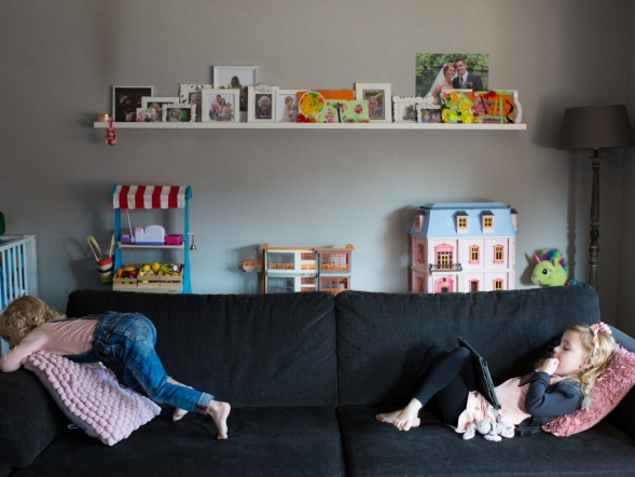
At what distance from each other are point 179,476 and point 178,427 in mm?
313

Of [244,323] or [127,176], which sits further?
[127,176]

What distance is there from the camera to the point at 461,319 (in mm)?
2534

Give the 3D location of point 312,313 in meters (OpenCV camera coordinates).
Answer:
(-0.02, 0.28, 2.56)

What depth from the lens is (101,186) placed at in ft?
13.4

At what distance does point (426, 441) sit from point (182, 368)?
93 cm

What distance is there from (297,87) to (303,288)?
1.20m

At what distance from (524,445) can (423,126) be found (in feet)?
7.34

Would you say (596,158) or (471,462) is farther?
(596,158)

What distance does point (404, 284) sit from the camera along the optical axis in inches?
166

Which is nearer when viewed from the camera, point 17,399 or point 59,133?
point 17,399

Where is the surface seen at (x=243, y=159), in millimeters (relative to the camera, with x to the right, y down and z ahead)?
(-449, -479, 4094)

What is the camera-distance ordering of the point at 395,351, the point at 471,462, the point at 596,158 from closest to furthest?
the point at 471,462
the point at 395,351
the point at 596,158

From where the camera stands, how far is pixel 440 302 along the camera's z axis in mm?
2573

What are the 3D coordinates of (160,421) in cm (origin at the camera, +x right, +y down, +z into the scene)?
(-54, 63, 235)

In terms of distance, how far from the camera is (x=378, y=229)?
4160 millimetres

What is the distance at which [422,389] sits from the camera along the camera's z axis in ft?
7.59

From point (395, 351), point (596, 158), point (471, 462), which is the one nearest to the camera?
point (471, 462)

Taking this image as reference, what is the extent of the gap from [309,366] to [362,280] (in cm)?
172

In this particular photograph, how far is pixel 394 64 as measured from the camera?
406 cm

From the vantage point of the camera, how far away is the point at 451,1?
4.03m

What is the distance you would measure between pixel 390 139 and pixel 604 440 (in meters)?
2.37

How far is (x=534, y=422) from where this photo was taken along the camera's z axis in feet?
7.30
